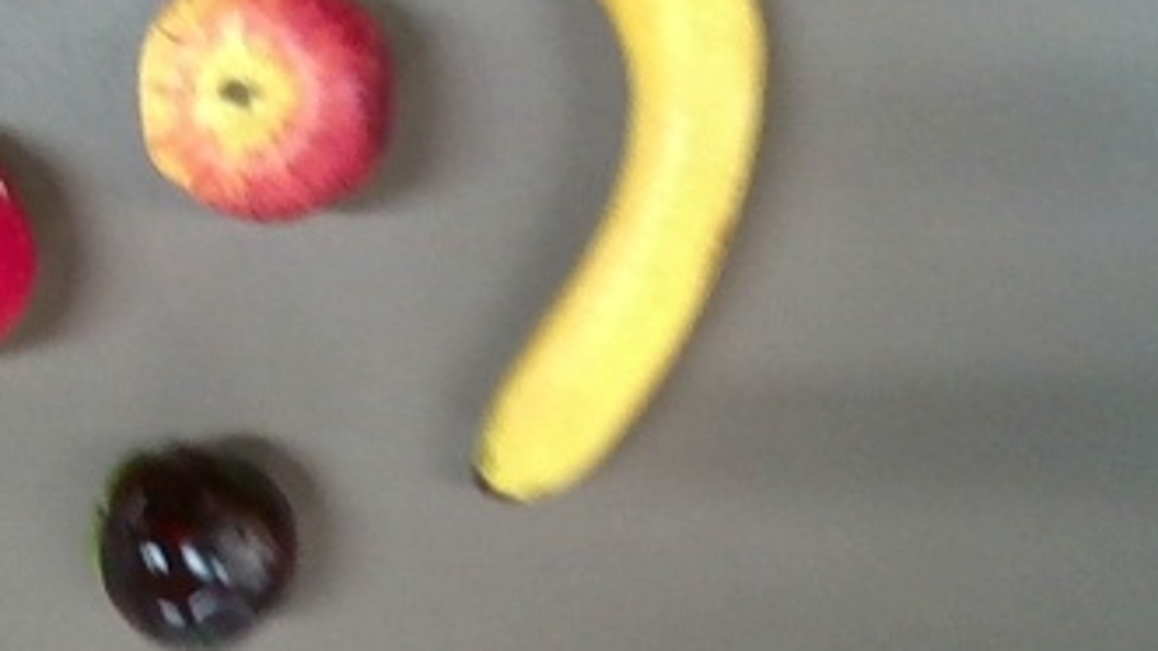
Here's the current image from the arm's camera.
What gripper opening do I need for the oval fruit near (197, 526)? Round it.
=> ~6 centimetres
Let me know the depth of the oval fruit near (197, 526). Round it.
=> ~39 centimetres
